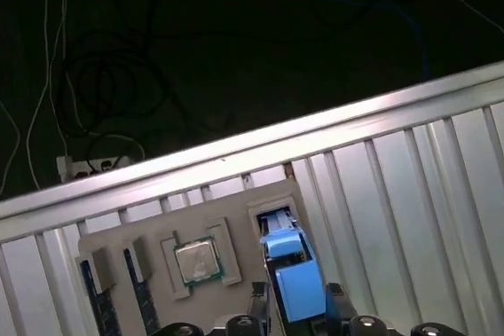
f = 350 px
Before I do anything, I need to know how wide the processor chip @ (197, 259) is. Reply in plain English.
About 0.034 m across.

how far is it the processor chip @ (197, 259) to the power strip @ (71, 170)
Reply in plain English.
1.026 m or so.

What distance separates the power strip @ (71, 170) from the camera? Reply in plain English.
It's about 1.132 m away.

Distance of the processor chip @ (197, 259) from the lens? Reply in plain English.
About 0.305 m from the camera.

